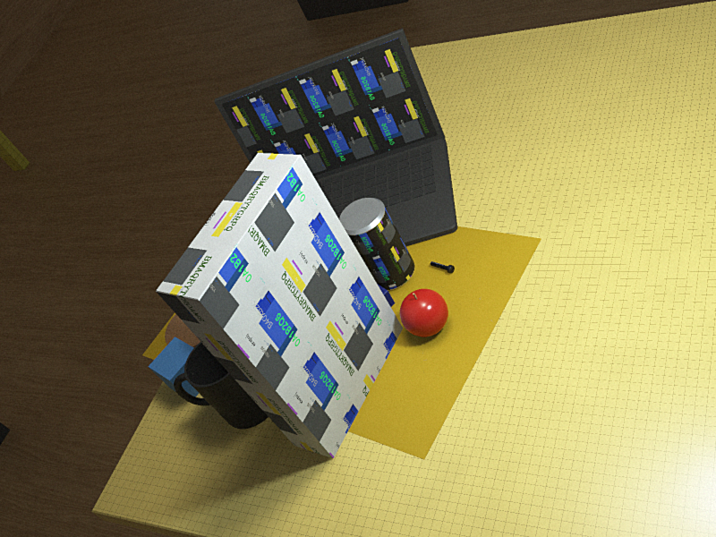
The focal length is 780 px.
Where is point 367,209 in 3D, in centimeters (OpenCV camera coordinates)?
(1.2, -7.6, 101.0)

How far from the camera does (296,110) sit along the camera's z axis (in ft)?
3.964

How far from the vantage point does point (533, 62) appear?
128.6cm

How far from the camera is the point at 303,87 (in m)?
1.182

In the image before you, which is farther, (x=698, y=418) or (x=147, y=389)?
(x=147, y=389)

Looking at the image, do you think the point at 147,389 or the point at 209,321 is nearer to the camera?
the point at 209,321

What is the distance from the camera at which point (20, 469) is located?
2.450m

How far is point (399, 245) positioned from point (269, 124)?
0.335m

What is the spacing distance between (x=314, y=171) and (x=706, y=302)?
0.646 metres

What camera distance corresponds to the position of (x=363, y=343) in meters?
0.949

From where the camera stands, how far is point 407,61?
3.767ft

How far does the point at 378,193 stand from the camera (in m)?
1.200

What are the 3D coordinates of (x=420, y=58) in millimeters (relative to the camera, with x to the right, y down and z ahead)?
(114, -384, 1432)

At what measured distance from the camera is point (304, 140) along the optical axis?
4.077ft

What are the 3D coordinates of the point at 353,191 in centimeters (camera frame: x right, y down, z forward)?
(-0.8, -12.0, 123.0)

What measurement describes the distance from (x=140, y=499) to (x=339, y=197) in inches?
20.96

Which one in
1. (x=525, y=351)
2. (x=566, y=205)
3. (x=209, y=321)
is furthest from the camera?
(x=566, y=205)

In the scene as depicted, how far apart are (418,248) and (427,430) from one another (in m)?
0.296

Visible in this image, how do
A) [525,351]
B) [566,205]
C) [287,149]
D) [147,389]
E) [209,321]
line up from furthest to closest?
[147,389], [287,149], [566,205], [525,351], [209,321]

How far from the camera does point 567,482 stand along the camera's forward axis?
79.4 cm

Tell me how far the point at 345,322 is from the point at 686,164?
1.613 ft

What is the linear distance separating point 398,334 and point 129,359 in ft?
5.869

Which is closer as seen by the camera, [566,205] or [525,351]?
[525,351]
